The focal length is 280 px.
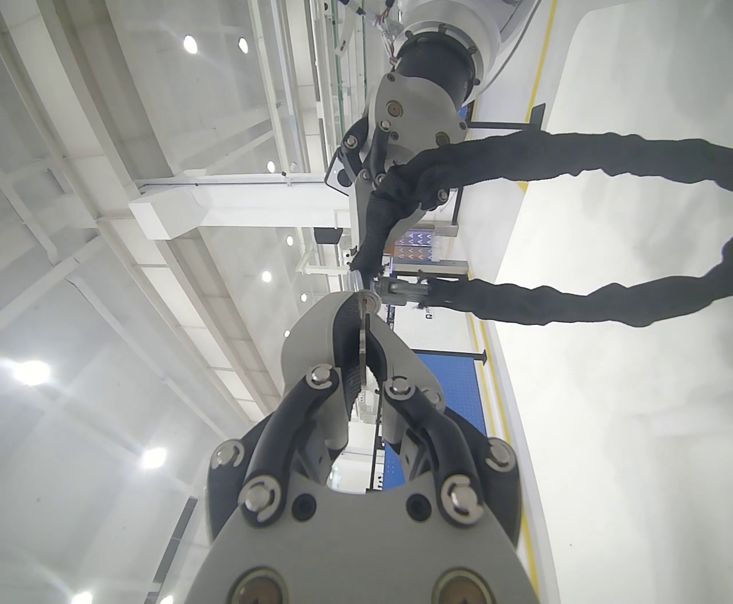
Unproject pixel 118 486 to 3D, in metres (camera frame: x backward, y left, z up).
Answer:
(-3.088, 2.975, -2.107)

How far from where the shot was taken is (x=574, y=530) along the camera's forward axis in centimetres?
31.7

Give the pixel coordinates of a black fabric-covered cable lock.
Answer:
(572, 302)

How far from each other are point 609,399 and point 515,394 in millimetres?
256

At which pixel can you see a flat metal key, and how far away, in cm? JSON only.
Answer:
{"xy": [361, 342], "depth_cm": 12.3}

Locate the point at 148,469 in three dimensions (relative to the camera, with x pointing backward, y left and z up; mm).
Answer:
(-3503, 2892, -2111)

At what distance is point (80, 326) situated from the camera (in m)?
2.785

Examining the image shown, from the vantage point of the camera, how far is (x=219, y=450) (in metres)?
0.074

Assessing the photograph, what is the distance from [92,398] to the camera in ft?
9.449

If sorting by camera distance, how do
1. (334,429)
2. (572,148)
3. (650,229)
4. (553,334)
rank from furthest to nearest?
(553,334) → (650,229) → (572,148) → (334,429)

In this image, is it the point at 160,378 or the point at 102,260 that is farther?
the point at 160,378

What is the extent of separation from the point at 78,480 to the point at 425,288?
4.367 metres

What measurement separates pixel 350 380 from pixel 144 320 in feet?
14.714

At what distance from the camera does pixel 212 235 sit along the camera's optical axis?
427.5 cm

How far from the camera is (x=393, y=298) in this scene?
169 mm

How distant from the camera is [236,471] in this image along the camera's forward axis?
69 millimetres

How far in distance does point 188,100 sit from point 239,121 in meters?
0.780

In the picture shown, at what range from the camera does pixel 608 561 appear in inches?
9.85

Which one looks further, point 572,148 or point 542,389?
point 542,389
